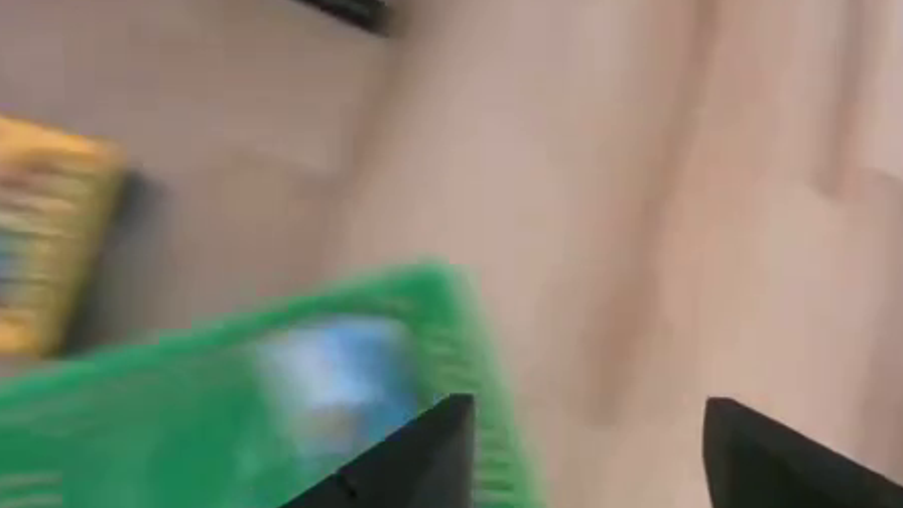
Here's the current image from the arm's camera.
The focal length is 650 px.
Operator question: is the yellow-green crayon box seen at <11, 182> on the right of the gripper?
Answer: Nope.
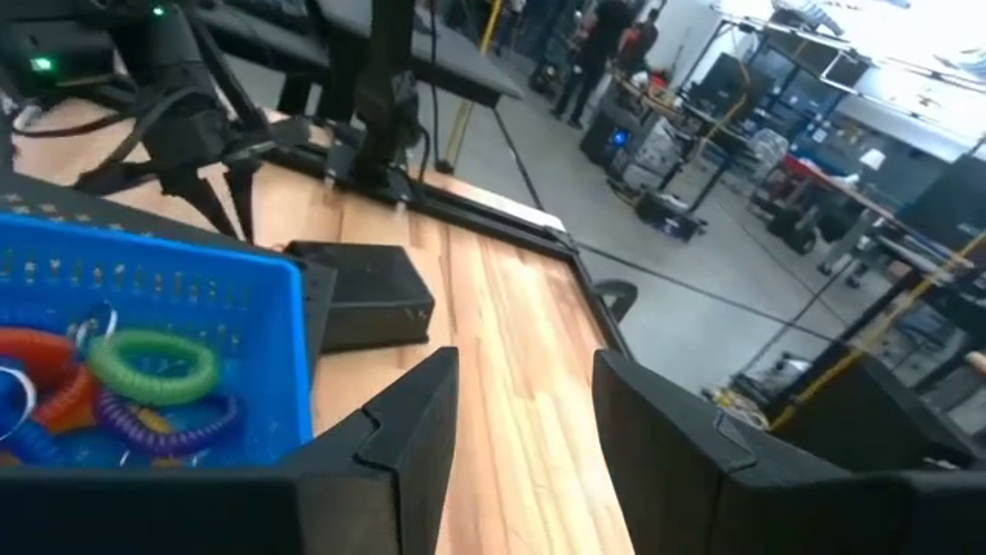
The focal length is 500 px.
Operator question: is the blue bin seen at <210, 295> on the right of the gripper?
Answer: Nope.
